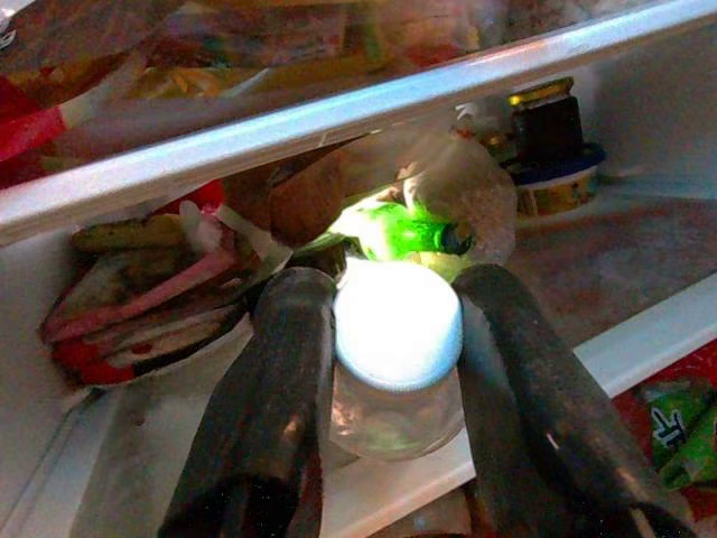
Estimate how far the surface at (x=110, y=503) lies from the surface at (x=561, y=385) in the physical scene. Close to 26.9 cm.
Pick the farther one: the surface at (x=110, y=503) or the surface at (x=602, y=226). The surface at (x=602, y=226), it's more distant.
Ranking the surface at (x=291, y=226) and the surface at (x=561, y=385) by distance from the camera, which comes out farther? Looks like the surface at (x=291, y=226).
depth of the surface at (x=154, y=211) Roughly 41.2 cm.
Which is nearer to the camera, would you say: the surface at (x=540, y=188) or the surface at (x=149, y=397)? the surface at (x=149, y=397)
